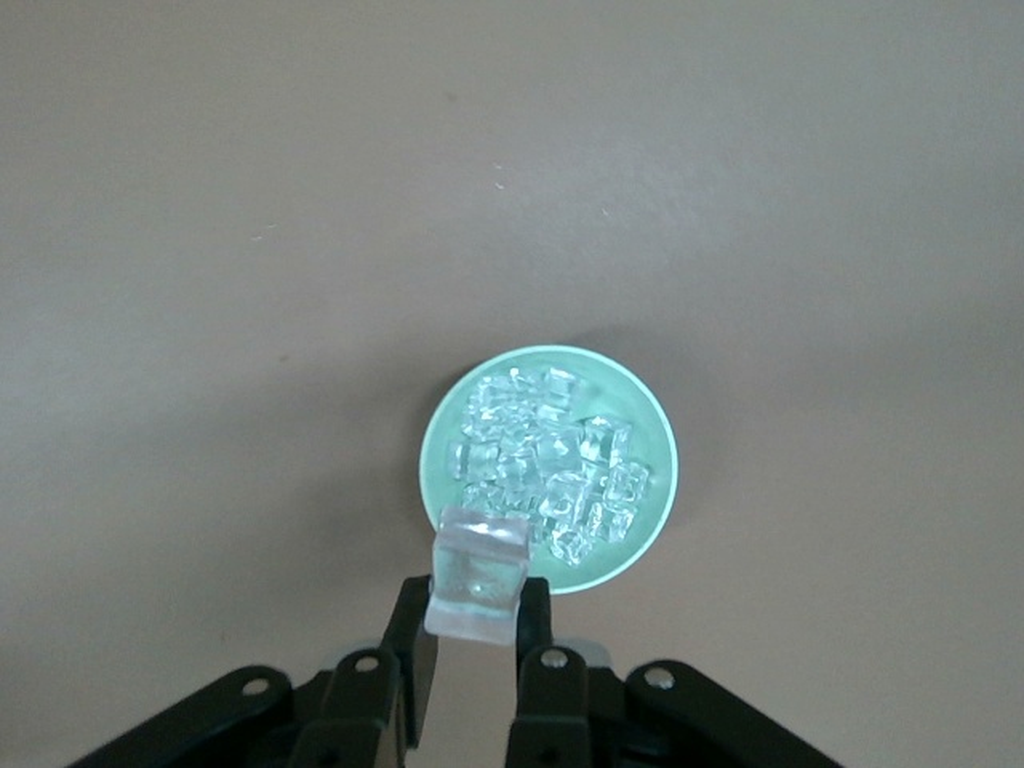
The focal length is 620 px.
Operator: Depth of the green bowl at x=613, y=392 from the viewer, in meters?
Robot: 0.347 m.
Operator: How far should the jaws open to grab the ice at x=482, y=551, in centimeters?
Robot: My estimate is 2.2 cm.
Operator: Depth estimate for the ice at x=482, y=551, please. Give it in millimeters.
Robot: Around 151 mm.
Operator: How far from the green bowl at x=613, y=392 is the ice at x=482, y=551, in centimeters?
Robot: Straight line: 20.9 cm.
